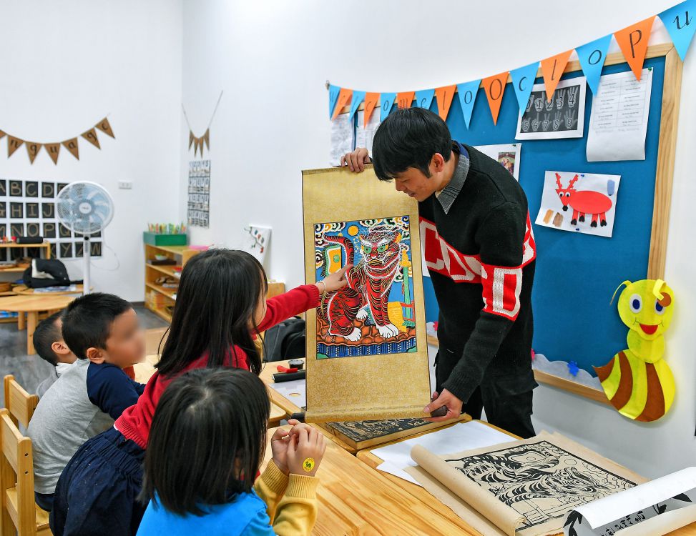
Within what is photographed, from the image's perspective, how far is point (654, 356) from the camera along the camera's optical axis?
6.28ft

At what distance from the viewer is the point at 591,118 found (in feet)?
6.84

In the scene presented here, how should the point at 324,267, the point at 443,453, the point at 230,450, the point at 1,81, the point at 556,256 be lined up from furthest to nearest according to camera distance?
1. the point at 1,81
2. the point at 556,256
3. the point at 324,267
4. the point at 443,453
5. the point at 230,450

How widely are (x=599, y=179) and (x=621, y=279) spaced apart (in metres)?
0.39

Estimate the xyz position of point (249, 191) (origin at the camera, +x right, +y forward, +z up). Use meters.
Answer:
(-0.98, 5.30, 0.76)

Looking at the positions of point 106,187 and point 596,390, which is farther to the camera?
point 106,187

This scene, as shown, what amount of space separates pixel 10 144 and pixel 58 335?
16.2 ft

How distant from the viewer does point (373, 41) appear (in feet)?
11.5

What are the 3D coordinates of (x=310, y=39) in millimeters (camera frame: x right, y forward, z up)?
(-290, 4180, 1785)

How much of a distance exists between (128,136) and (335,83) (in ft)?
13.6

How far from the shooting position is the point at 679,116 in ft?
6.01

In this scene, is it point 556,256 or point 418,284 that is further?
point 556,256

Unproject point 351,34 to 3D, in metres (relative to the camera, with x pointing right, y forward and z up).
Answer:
(0.02, 3.71, 1.62)

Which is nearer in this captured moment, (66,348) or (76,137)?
(66,348)

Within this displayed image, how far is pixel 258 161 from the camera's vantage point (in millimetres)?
5086

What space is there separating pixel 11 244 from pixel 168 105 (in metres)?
2.62

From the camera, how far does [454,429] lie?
1.73 metres

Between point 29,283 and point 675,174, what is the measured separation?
6156mm

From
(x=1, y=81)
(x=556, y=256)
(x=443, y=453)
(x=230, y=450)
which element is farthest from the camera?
(x=1, y=81)

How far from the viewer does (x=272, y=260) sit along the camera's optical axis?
490cm

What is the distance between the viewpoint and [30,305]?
5082mm

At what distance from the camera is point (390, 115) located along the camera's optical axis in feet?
5.21

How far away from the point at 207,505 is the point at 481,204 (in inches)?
43.9
